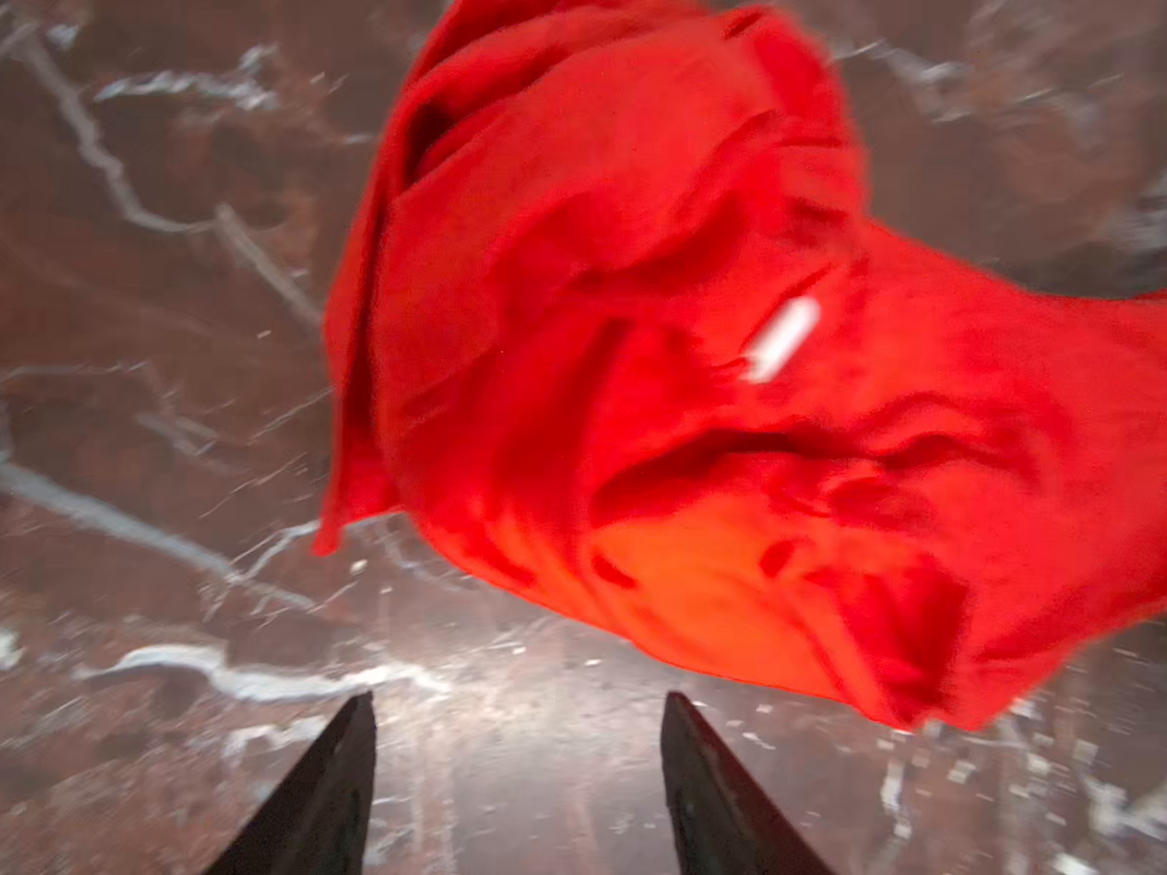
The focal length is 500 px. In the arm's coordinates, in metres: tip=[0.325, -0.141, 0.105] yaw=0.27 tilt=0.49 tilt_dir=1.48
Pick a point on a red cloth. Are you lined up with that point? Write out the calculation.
Red cloth: pixel (872, 531)
Going straight down, the gripper lands at: (465, 581)
Error right in the image ≈ 0.133 m
Error up in the image ≈ 0.021 m
Image right, in the arm's axes = (cos(yaw), sin(yaw)) = (cos(0.27), sin(0.27)) = (0.964, 0.267)
Image up, in the arm's axes = (-sin(yaw), cos(yaw)) = (-0.267, 0.964)
Move = error right × image right + error up × image up = 0.133 × (0.964, 0.267) + 0.021 × (-0.267, 0.964) = (0.123, 0.056) m
New position = tip + move = (0.325, -0.141) + (0.123, 0.056) = (0.448, -0.085) m
Length of the move = √(0.123² + 0.056²) = 0.135 m
Lined up (within 0.02 m)? 0.135 ≥ 0.02, so no
